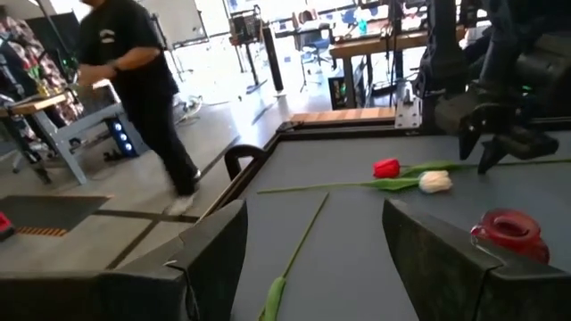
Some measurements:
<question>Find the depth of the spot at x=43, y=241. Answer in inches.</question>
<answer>81.0 in</answer>
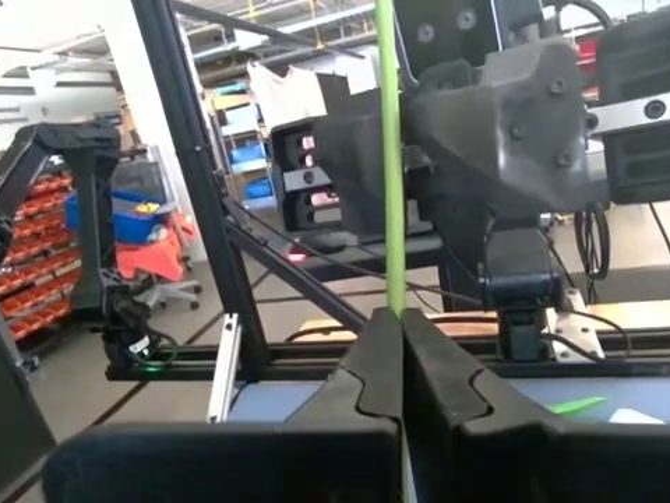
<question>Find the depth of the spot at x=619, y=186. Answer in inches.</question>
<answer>6.2 in</answer>
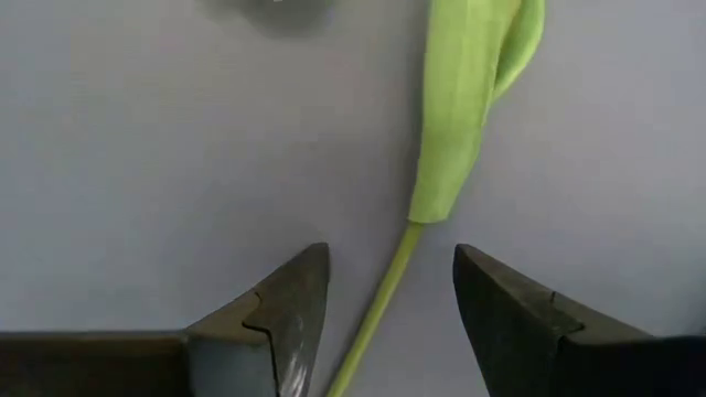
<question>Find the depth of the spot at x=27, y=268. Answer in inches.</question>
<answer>4.1 in</answer>
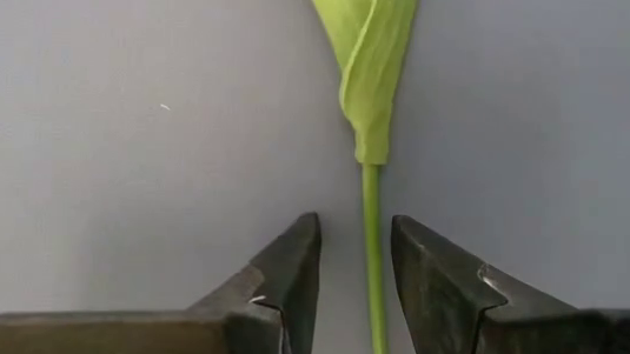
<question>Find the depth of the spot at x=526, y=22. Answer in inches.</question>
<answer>4.0 in</answer>
